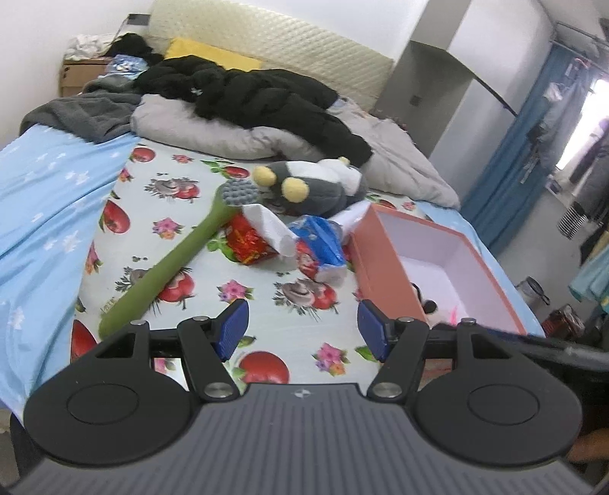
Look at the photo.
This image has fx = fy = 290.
Give your best guess for how wide the red tissue pack is. About 5.8 cm across.
depth from camera for the grey penguin plush I'd say 59.6 cm.
Which is the far one, the black coat or the bin? The bin.
I'm trying to figure out if the blue packet or the long green plush stem is closer to the camera. Which? Closer: the long green plush stem
how far away is the red tissue pack from the camera in this shot The red tissue pack sits about 48.6 cm away.
